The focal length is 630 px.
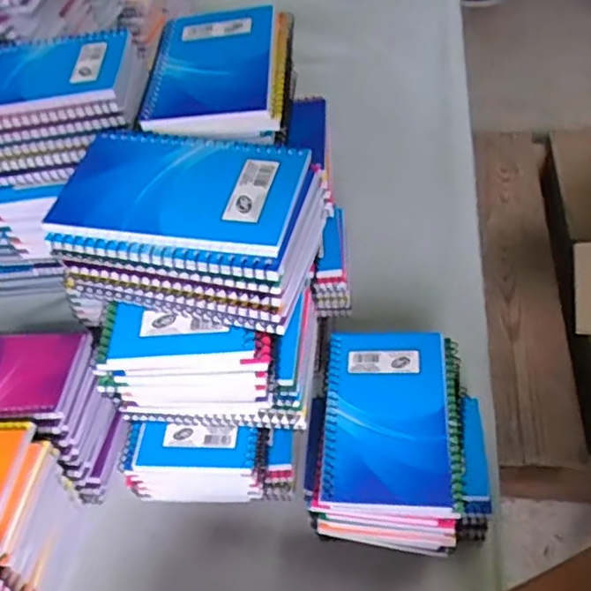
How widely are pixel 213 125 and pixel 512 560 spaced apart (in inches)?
45.41

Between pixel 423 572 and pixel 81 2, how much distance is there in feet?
2.245

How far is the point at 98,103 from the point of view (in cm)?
42.1

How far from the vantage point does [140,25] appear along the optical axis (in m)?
0.860

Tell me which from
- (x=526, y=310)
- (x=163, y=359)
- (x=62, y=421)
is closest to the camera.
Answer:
(x=163, y=359)

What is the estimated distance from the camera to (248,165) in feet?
1.156

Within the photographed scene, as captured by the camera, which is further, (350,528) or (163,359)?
(350,528)

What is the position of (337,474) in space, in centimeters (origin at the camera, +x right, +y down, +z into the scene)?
(2.7, 11.5, 40.6)

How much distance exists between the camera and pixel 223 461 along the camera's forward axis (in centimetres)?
42.7

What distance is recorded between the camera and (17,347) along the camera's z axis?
1.761 ft

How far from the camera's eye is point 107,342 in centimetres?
35.7

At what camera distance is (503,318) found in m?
1.363

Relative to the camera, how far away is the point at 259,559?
0.499m

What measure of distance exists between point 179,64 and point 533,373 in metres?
1.092

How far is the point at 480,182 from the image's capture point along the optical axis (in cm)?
160.5

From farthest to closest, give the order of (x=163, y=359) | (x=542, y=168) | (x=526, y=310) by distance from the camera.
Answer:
(x=542, y=168)
(x=526, y=310)
(x=163, y=359)

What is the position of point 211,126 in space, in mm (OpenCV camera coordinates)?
(-52, -105, 392)

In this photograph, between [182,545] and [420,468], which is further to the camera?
[182,545]

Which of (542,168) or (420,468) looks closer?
(420,468)

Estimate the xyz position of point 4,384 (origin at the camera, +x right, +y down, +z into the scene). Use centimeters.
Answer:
(-23.9, 7.3, 52.1)

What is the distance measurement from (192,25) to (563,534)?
3.916ft

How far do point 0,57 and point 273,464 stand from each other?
365mm

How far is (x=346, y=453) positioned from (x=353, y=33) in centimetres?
94.6
